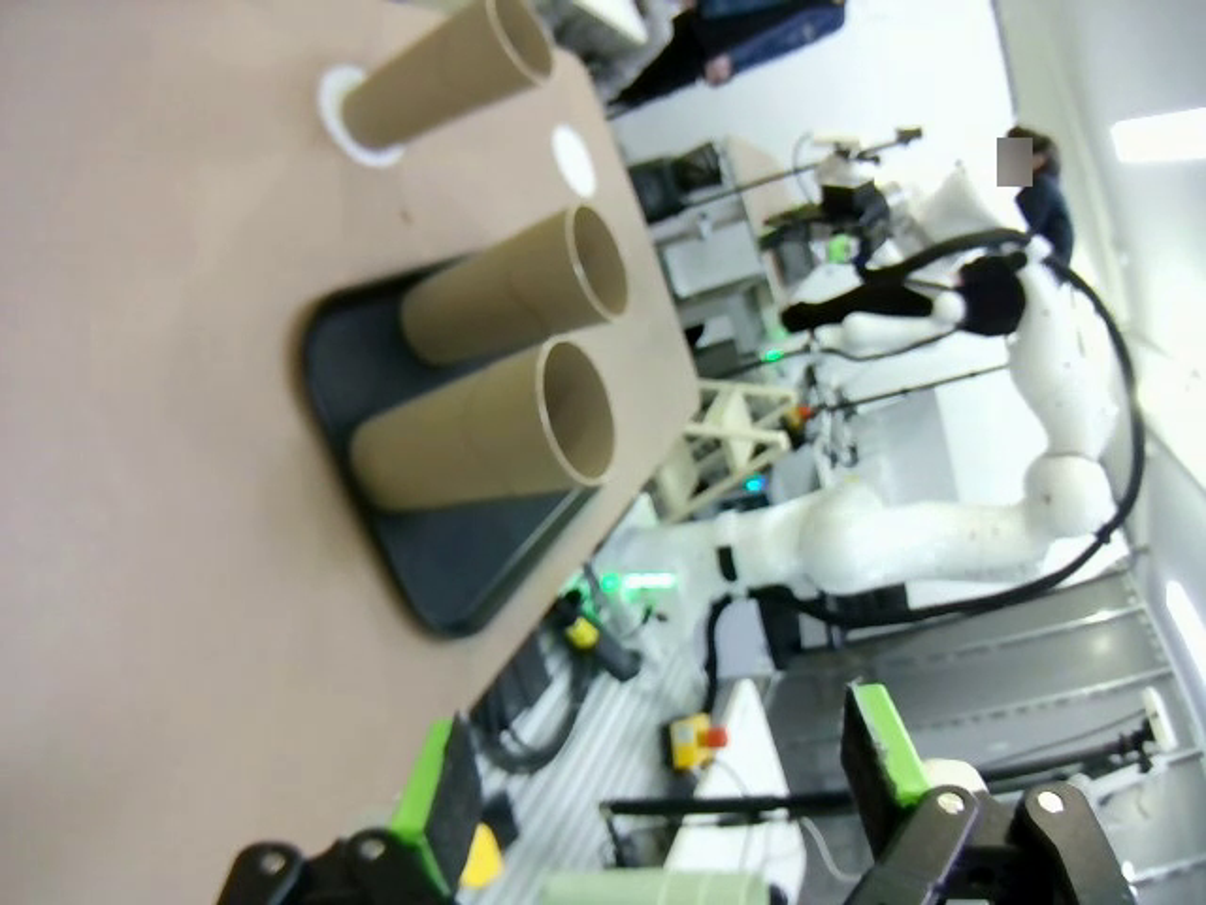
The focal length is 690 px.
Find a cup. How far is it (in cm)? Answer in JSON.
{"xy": [517, 428], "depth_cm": 35.5}
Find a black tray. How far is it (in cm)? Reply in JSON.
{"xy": [458, 560], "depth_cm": 50.8}
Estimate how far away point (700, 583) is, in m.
0.994
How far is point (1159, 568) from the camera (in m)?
3.322
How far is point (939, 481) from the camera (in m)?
2.319
